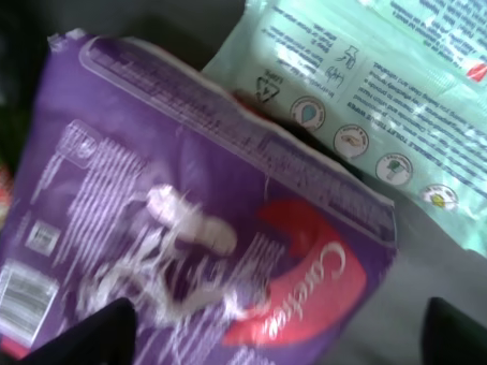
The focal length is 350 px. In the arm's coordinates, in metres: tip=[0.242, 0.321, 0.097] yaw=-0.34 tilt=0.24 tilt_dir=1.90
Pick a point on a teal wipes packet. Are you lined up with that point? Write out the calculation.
Teal wipes packet: pixel (446, 90)
Where the gripper would land: (275, 292)
Error right in the image ≈ 0.053 m
Error up in the image ≈ 0.061 m
Image right, in the arm's axes = (cos(yaw), sin(yaw)) = (cos(-0.34), sin(-0.34)) = (0.943, -0.333)
Image up, in the arm's axes = (-sin(yaw), cos(yaw)) = (0.333, 0.943)
Move = error right × image right + error up × image up = 0.053 × (0.943, -0.333) + 0.061 × (0.333, 0.943) = (0.070, 0.040) m
New position = tip + move = (0.242, 0.321) + (0.070, 0.040) = (0.312, 0.361) m
Length of the move = √(0.070² + 0.040²) = 0.081 m
Lined up (within 0.02 m)? 0.081 ≥ 0.02, so no
